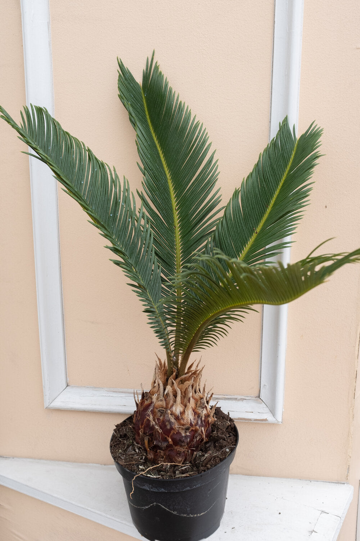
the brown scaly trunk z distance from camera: 64 centimeters
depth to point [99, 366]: 85 centimeters
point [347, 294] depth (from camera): 77 centimeters
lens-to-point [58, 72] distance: 77 centimeters
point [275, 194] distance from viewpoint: 66 centimeters
